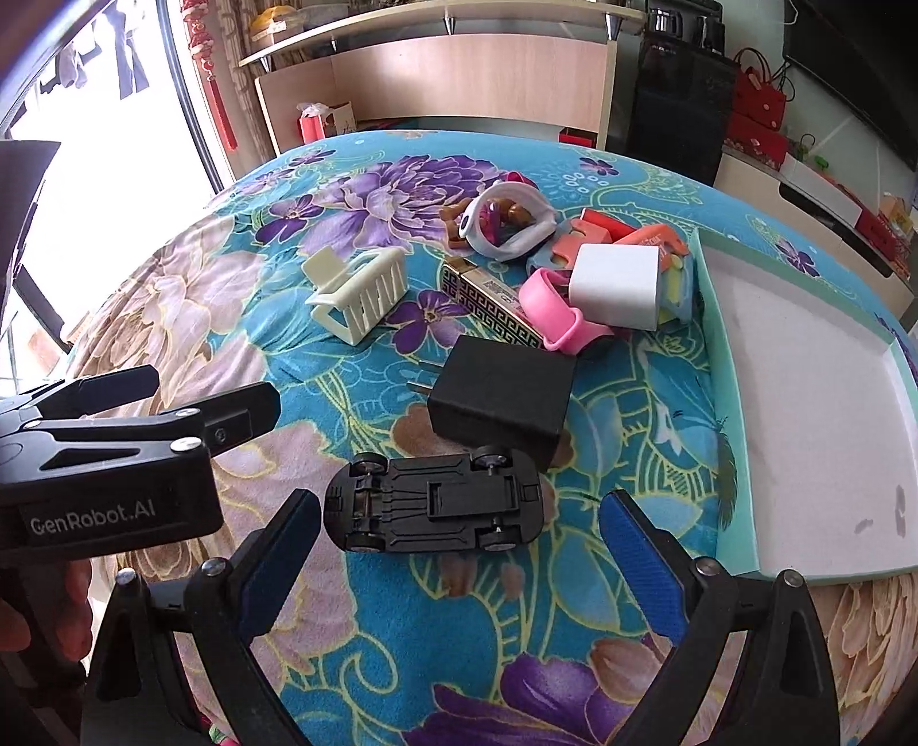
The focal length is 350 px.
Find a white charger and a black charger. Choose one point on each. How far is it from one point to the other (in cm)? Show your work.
White charger: pixel (617, 287), depth ~ 14.2 cm
Black charger: pixel (502, 401), depth ~ 12.7 cm
Offset in the image plane ~ 7.6 cm
Depth offset = 14.2 - 12.7 = 1.5 cm
Straight-line distance = sqrt(offset in the image plane**2 + depth offset**2) = sqrt(7.6**2 + 1.5**2) = 7.7 cm
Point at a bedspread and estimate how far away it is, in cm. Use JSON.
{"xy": [487, 631], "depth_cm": 10.3}
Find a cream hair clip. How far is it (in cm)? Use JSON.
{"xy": [358, 295], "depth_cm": 16.2}
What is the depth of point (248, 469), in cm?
14.3
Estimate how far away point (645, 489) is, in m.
0.128
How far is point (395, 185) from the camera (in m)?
0.288
